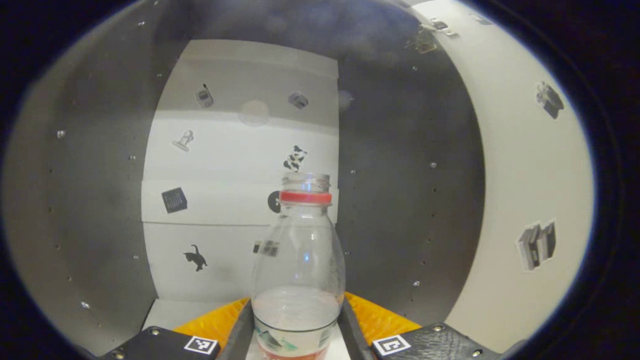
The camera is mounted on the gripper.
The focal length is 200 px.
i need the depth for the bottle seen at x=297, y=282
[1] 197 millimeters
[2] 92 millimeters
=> [2]
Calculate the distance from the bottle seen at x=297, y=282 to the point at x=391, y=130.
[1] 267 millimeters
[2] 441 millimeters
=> [1]
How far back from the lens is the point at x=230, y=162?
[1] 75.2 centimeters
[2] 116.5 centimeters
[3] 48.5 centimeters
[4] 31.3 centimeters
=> [4]
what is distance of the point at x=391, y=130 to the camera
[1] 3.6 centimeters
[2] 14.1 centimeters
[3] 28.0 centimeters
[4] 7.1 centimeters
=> [3]
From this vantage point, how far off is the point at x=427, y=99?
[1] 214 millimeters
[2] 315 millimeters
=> [1]
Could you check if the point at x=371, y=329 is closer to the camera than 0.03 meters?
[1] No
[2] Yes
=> [1]
